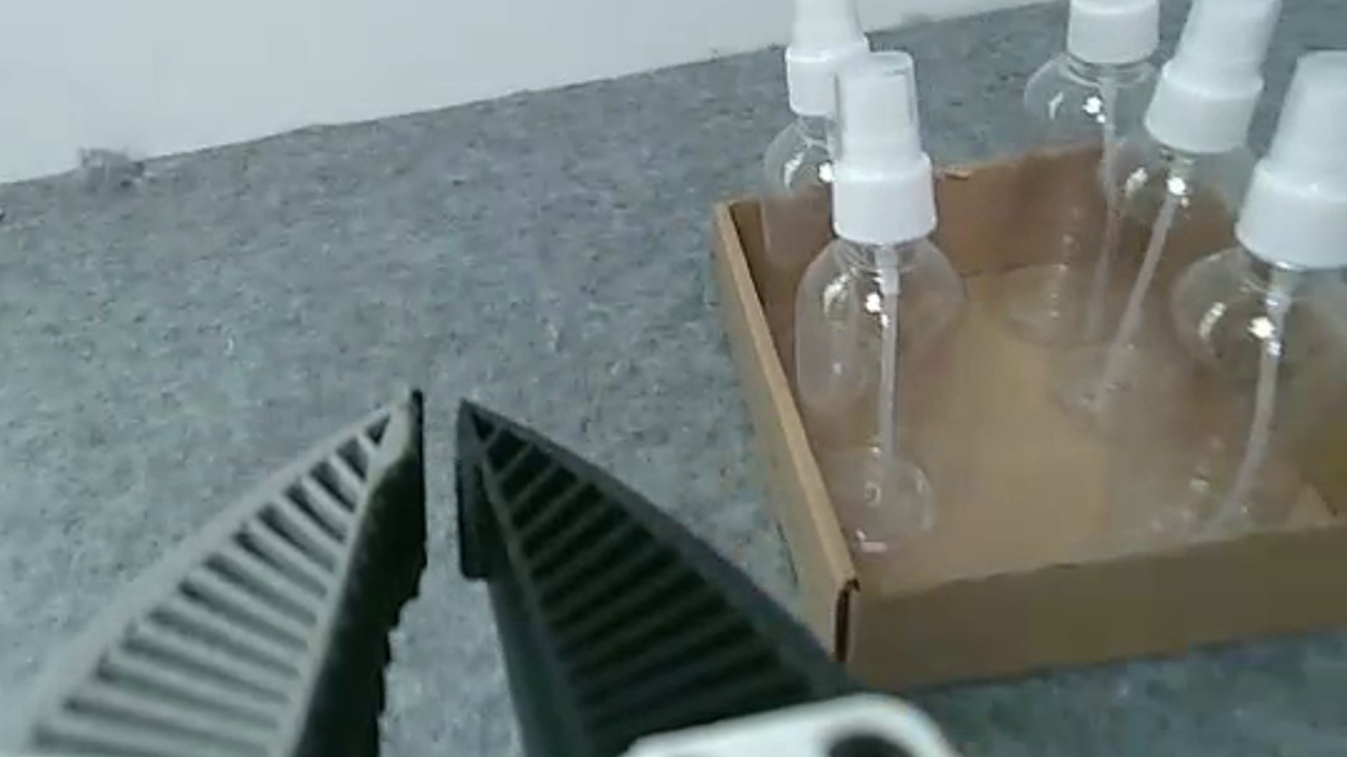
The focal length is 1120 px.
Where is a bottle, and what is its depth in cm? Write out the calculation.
Position in the image: (878, 296)
Edge pixels: (798, 290), (961, 313)
Apparent size = √((961 − 798)² + (313 − 290)²) = 165 px
True size ≈ 4.3 cm
Distance from the camera = focal length × true size / apparent size = 1120 × 4.3 / 165 = 29.2 cm
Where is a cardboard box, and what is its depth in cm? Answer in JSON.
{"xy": [1010, 590], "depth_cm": 27.6}
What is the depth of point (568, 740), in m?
0.081
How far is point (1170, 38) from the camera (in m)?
0.548
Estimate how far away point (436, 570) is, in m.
0.360
